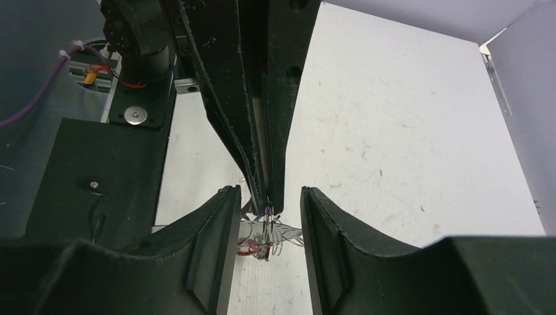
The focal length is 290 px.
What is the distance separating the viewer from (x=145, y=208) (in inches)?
14.13

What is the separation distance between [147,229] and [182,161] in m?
0.100

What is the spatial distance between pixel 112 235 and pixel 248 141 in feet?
0.938

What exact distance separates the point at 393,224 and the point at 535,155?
0.430 metres

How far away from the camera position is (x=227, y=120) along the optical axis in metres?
0.134

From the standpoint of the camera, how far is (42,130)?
359 millimetres

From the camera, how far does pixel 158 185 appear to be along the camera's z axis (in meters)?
0.375

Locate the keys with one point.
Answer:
(262,239)

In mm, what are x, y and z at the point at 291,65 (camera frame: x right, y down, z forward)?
(7, -41, 127)

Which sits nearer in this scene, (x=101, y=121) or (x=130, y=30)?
(x=130, y=30)

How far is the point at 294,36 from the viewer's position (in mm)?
117

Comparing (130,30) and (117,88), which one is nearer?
(130,30)

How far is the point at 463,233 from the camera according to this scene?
49.0 centimetres

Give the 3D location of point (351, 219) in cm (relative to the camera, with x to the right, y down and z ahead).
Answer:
(2.6, 2.2, 9.8)

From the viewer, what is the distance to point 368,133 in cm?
51.3

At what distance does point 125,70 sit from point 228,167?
20.2 cm

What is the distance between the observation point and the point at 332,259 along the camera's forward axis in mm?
69

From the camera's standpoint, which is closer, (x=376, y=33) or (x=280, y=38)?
(x=280, y=38)
